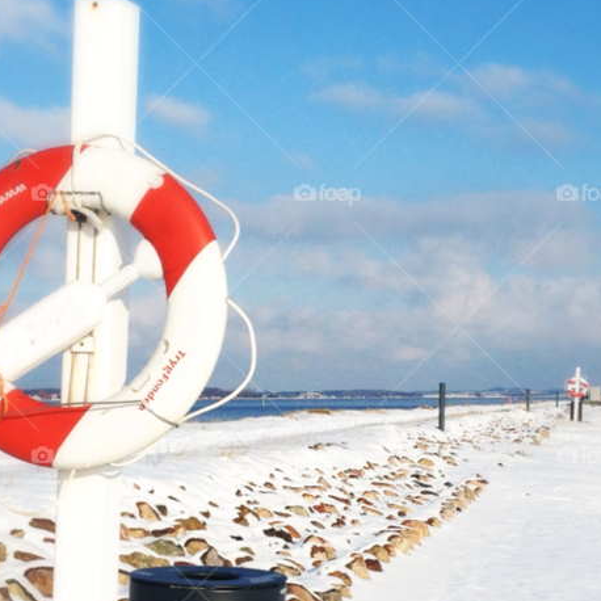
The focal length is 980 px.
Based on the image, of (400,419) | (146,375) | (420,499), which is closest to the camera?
(146,375)

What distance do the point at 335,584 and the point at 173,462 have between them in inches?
129

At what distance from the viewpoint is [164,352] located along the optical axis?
2.13 m

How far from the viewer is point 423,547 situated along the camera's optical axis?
706 centimetres

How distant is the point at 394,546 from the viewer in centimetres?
663

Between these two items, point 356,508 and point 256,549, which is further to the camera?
point 356,508

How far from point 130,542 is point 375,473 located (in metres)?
5.89

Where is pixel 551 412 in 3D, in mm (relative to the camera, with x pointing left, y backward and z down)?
(-10833, -42121, 4856)

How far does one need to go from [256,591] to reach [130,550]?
9.56 feet

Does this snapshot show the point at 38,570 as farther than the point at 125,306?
Yes

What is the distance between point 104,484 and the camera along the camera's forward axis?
2103mm

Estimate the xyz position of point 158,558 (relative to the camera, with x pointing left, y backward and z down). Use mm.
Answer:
(756, -5087, 1365)

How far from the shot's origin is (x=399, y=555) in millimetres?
6601

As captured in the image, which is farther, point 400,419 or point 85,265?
point 400,419

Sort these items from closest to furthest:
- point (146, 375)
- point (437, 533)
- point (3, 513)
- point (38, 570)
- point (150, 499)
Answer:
point (146, 375) < point (38, 570) < point (3, 513) < point (150, 499) < point (437, 533)

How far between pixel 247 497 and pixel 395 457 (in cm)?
579

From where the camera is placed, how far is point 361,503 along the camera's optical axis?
28.0 feet

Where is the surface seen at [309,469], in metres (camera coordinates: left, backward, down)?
(-0.09, -9.73, 1.69)

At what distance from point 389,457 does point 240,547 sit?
6.98 metres

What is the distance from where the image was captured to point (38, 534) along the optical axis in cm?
498

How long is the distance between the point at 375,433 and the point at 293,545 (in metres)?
9.22

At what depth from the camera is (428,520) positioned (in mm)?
8045

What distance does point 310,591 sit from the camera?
5074mm
